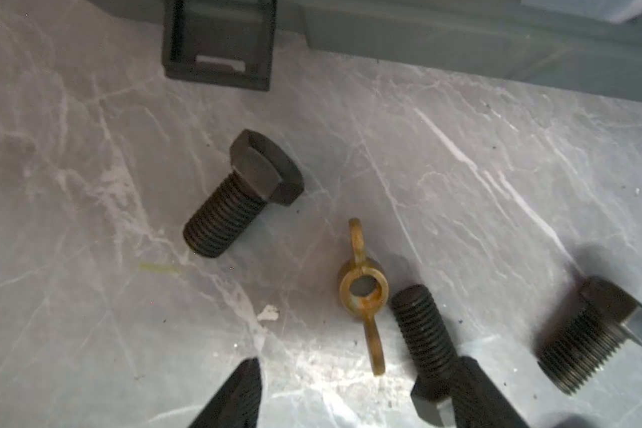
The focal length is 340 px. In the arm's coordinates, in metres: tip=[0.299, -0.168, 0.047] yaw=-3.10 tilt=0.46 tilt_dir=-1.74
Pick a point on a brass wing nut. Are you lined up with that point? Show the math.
Brass wing nut: at (362, 289)
Where the gripper would land: (345, 325)
Offset right in the picture: about 0.006 m
Offset up in the picture: about 0.014 m
Picture right, in the arm's axes = (cos(yaw), sin(yaw)) = (cos(-3.10), sin(-3.10)) = (-0.999, -0.042)
Picture up, in the arm's axes = (-sin(yaw), cos(yaw)) = (0.042, -0.999)
Move = offset right * picture right + offset up * picture up = 0.006 * (-0.999, -0.042) + 0.014 * (0.042, -0.999) = (-0.005, -0.014) m
Goal = tip + move = (0.299, -0.168) + (-0.005, -0.014) = (0.294, -0.182) m
Length of the move = sqrt((-0.005)^2 + (-0.014)^2) = 0.015 m
Lined up (within 0.02 m)? 0.015 < 0.02, so yes
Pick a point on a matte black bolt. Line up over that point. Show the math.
Matte black bolt: at (426, 348)
Where the gripper would land: (345, 325)
Offset right in the picture: about 0.026 m
Offset up in the picture: about -0.001 m
Picture right, in the arm's axes = (cos(yaw), sin(yaw)) = (cos(-3.10), sin(-3.10)) = (-0.999, -0.042)
Picture up, in the arm's axes = (-sin(yaw), cos(yaw)) = (0.042, -0.999)
Move = offset right * picture right + offset up * picture up = 0.026 * (-0.999, -0.042) + (-0.001) * (0.042, -0.999) = (-0.026, 0.000) m
Goal = tip + move = (0.299, -0.168) + (-0.026, 0.000) = (0.273, -0.168) m
Length of the move = sqrt((-0.026)^2 + 0.000^2) = 0.026 m
Lined up before the move (within 0.02 m)? 0.026 >= 0.02, so no
